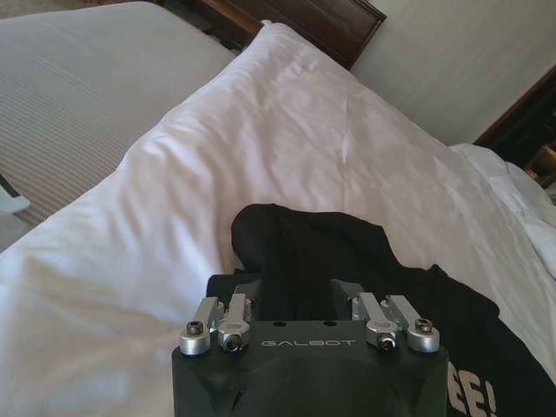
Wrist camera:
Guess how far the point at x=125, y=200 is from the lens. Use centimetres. Approximately 33.8 centimetres.
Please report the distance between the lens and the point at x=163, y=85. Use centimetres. Approximately 90.4 centimetres.
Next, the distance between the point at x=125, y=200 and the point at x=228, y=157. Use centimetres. Approximately 19.0 centimetres.
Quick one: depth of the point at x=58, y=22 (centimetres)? Approximately 86.2 centimetres.
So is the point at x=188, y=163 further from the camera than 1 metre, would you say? No.
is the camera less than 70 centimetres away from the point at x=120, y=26 No.
